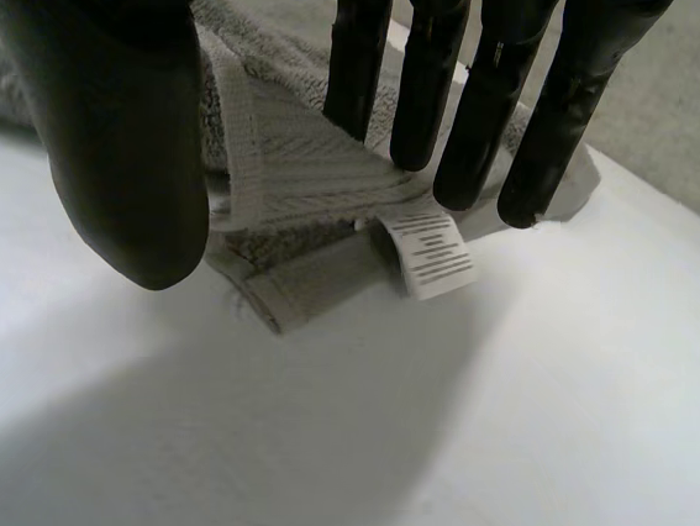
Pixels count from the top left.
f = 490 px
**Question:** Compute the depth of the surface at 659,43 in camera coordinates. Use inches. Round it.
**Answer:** I'd say 19 in.

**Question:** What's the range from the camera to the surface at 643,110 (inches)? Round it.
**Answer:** That's 20 in.

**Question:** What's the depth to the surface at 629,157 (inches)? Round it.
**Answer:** Close to 21 in.

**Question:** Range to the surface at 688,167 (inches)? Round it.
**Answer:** 20 in from the camera.

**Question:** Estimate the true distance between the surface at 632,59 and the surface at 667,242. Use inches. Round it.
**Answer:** They're about 8 in apart.

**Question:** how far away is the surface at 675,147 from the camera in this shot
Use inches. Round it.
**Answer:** It's roughly 20 in from the lens.

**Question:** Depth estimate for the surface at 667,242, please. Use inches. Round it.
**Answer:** The depth is 17 in.

